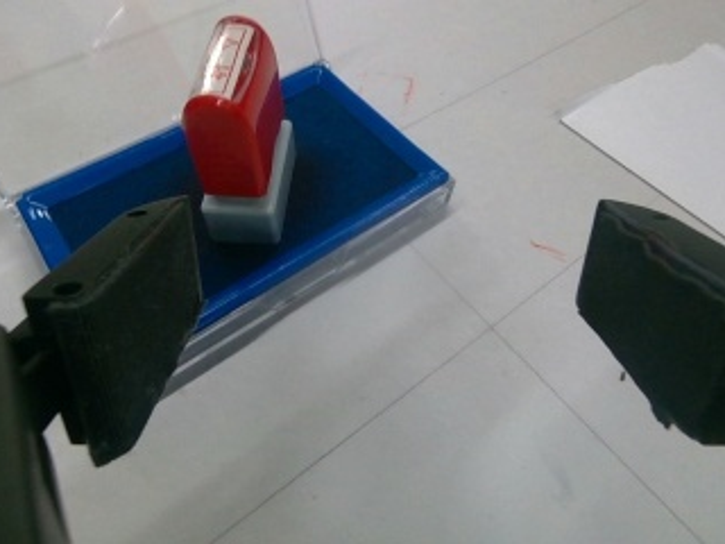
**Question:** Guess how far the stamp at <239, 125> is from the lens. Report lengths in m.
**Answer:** about 0.128 m

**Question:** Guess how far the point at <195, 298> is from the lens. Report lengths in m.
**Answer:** about 0.099 m

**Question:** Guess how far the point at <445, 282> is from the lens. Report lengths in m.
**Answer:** about 0.177 m

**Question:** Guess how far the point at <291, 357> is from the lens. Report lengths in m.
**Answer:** about 0.160 m

